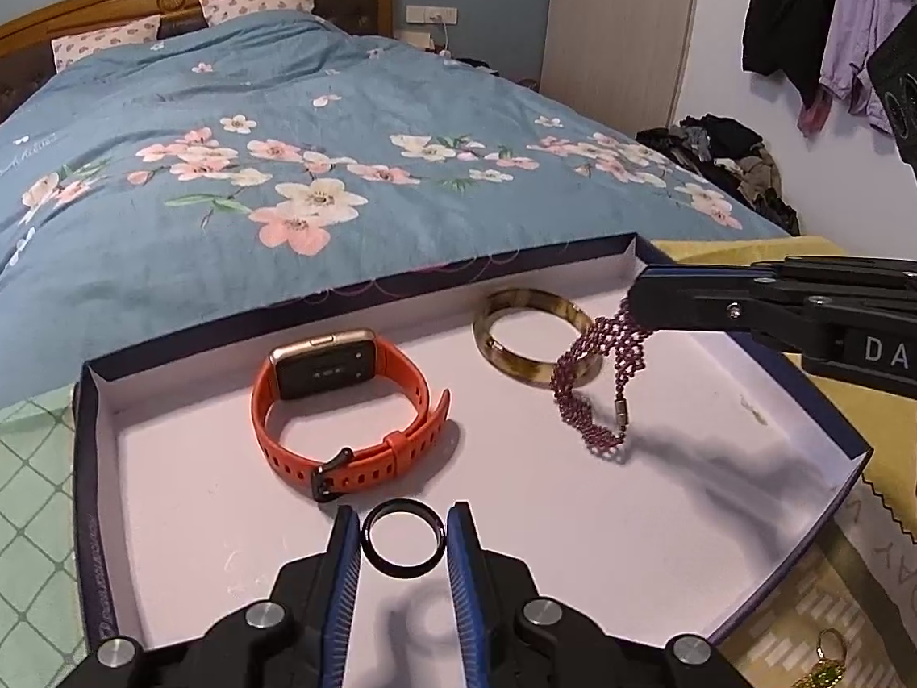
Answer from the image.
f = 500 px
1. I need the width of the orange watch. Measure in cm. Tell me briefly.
roughly 6.7 centimetres
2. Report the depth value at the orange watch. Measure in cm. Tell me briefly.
19.3 centimetres from the camera.
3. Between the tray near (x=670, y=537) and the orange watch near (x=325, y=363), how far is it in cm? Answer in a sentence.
It comes to 15.0 centimetres.
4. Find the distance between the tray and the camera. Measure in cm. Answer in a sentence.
It's roughly 16.1 centimetres from the lens.
